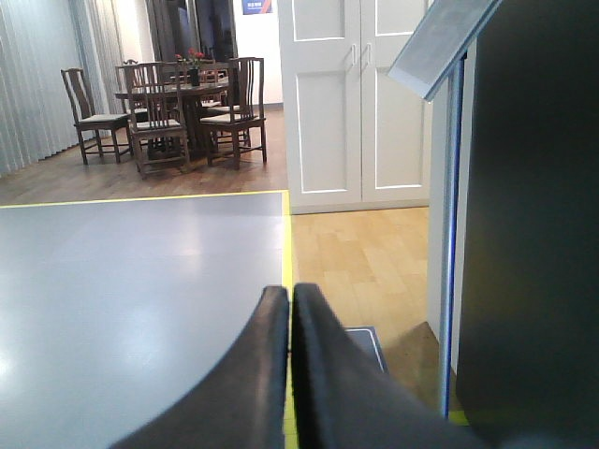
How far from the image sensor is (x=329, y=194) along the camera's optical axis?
3.02 meters

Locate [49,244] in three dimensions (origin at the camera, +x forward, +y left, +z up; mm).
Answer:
(2929, 1511, -249)

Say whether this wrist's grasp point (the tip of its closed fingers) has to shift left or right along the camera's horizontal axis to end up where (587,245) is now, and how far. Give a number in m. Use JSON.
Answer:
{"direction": "right", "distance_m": 0.458}

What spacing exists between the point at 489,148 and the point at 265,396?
3.545 ft

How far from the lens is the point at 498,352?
3.483ft

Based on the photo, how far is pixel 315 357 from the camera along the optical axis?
0.271ft

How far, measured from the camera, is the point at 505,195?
97.4cm

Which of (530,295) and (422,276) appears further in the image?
(422,276)

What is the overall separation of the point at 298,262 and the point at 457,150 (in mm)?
1665

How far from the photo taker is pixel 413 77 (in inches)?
29.79

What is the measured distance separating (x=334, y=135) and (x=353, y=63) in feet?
1.46

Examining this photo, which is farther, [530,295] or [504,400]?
[504,400]

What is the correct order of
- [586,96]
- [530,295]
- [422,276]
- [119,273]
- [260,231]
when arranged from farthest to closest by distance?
[260,231]
[119,273]
[422,276]
[530,295]
[586,96]

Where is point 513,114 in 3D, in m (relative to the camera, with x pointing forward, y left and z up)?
(0.921, -0.445, 0.180)

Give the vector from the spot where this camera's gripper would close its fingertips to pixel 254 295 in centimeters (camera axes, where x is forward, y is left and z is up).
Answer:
(195.7, 15.7, -37.7)

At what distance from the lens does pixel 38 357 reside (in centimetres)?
178.7

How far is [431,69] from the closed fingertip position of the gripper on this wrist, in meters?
0.66

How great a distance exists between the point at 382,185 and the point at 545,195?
7.149 ft

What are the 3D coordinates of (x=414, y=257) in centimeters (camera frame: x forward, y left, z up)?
(231.1, -62.7, -26.4)

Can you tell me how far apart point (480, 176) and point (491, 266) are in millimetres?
211

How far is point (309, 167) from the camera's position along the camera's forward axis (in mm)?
2982

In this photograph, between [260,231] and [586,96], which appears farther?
[260,231]

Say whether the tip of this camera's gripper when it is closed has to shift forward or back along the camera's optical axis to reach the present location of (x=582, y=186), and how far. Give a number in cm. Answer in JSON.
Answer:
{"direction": "forward", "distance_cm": 59.5}

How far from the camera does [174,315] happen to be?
1.98 metres

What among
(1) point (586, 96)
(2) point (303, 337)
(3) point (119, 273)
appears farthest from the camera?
(3) point (119, 273)

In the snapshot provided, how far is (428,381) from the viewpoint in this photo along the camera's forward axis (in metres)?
1.50

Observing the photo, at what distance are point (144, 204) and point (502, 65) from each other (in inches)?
118.16
